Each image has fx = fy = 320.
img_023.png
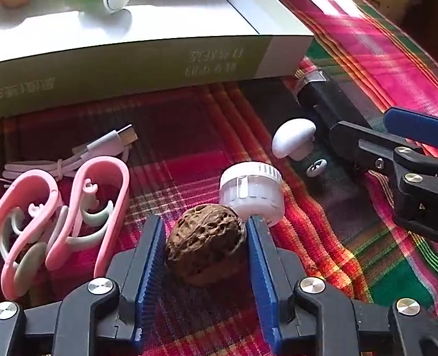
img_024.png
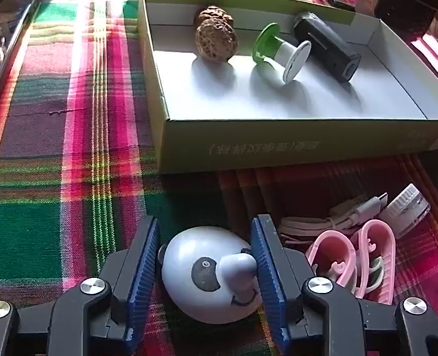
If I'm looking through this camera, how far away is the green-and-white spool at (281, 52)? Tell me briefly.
20.4 centimetres or so.

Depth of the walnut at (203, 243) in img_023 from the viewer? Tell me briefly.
10.8 centimetres, roughly.

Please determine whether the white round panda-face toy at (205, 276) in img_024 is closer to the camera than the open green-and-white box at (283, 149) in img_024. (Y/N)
Y.

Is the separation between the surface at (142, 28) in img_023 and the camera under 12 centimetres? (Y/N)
N.

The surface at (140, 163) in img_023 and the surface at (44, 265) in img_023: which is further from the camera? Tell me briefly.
The surface at (140, 163) in img_023, it's more distant.

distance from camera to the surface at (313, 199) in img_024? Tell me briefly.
The surface at (313, 199) in img_024 sits about 16.7 centimetres away.

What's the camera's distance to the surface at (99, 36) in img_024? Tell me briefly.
Looks like 20.7 centimetres.

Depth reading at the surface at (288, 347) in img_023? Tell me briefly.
6.8 centimetres, roughly.

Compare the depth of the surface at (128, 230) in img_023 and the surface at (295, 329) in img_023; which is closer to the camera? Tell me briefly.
I'd say the surface at (295, 329) in img_023.

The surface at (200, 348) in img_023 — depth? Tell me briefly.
I'd estimate 11.0 centimetres.

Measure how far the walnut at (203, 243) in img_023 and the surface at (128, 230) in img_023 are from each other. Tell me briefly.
Close to 3.8 centimetres.

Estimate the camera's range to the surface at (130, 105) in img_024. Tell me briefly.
17.6 centimetres.

